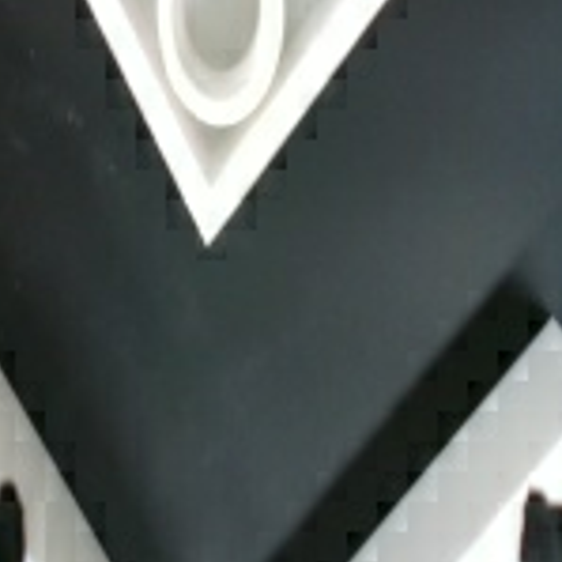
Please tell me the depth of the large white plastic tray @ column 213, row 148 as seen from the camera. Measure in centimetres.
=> ~15.3 cm
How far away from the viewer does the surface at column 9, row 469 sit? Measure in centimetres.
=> ~17.6 cm
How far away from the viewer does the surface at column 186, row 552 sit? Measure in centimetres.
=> ~20.8 cm
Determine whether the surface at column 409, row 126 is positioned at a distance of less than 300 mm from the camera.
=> yes
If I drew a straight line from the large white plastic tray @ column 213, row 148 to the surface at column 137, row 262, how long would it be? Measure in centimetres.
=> ~4.7 cm
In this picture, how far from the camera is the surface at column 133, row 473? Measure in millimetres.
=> ~200 mm
